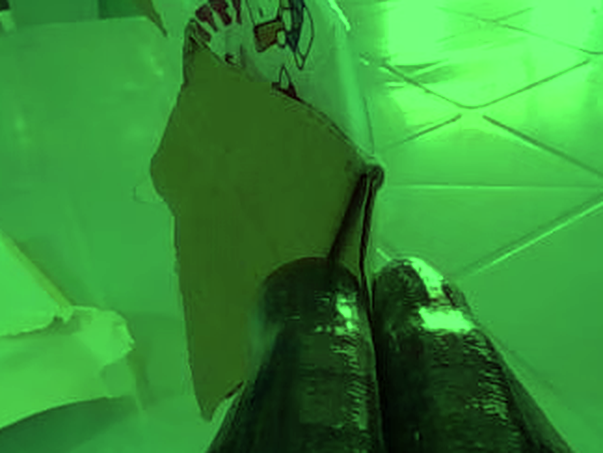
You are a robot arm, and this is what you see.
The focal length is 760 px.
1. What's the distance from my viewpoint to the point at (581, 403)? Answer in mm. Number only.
222
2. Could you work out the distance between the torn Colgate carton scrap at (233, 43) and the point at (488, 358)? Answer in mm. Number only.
99
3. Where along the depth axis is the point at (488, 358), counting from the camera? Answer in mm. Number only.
73
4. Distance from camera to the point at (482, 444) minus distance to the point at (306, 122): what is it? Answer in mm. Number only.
-58
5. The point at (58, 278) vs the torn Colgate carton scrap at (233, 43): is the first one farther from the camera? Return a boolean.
True
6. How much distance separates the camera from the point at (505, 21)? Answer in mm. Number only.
574
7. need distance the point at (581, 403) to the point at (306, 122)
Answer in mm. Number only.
148
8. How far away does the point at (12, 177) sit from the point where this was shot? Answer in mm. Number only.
440
